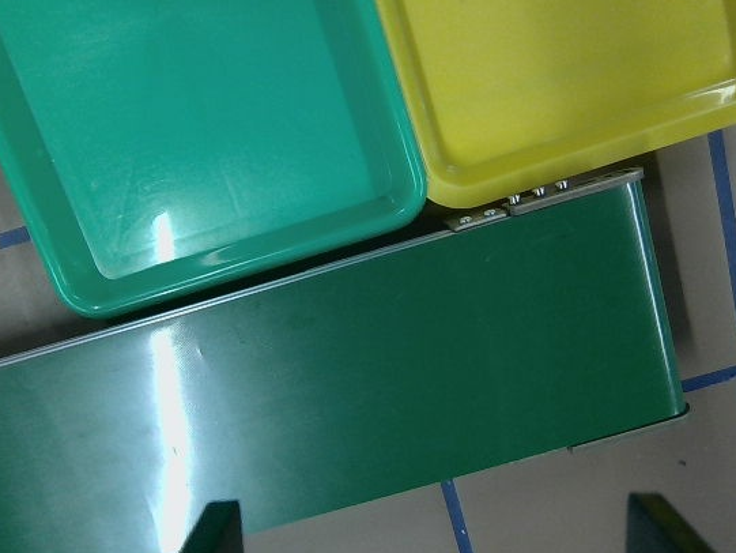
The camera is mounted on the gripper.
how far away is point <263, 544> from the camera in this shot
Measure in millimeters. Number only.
483
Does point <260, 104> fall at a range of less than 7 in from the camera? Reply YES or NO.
NO
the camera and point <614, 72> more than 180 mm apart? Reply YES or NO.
YES
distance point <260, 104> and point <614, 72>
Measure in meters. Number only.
0.233
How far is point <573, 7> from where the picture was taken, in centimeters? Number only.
40.0
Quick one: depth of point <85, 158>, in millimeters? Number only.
421
